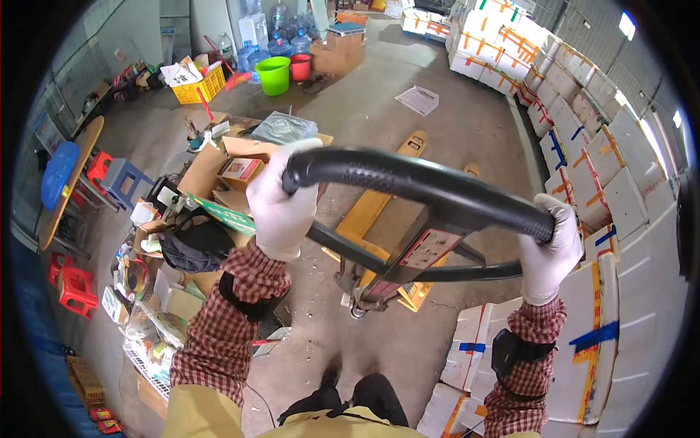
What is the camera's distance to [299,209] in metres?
0.214

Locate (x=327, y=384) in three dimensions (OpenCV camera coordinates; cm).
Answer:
(-13.0, 84.6, 96.2)

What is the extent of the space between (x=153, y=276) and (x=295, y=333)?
830 mm

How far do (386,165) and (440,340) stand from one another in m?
1.415

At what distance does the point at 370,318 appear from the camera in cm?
124.1

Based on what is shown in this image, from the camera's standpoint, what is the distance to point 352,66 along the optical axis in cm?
219.3

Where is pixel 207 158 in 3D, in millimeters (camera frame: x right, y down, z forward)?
(-580, -262, 732)

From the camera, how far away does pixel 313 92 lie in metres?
1.962

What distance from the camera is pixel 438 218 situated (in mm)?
191

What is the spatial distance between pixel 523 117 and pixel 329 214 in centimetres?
313.0

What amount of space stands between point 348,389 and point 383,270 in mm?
1101

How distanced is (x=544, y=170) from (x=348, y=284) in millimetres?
2473

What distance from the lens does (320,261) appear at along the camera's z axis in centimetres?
129.2

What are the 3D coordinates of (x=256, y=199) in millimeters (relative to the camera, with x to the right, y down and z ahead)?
(-90, -24, 198)

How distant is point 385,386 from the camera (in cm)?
64.7

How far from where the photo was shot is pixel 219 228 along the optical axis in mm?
910

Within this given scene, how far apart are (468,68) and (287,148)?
10.496 feet

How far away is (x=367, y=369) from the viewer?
1148mm
